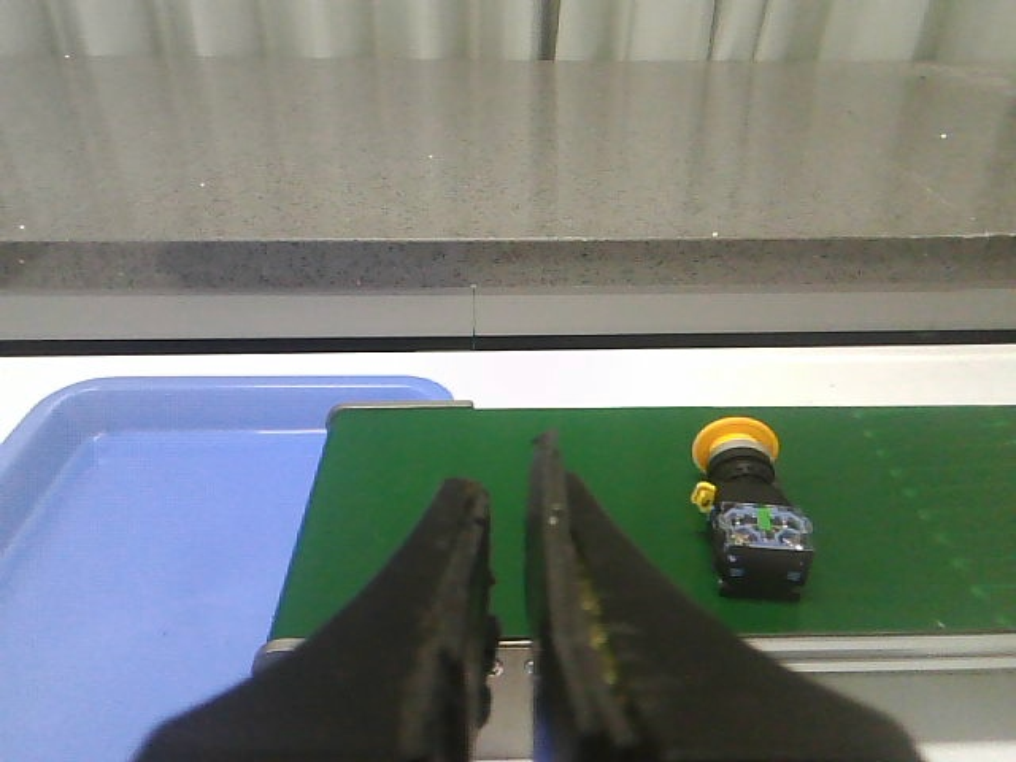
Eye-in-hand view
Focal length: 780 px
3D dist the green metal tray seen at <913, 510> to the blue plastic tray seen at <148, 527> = 39.5 cm
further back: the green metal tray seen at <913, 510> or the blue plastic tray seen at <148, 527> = The blue plastic tray
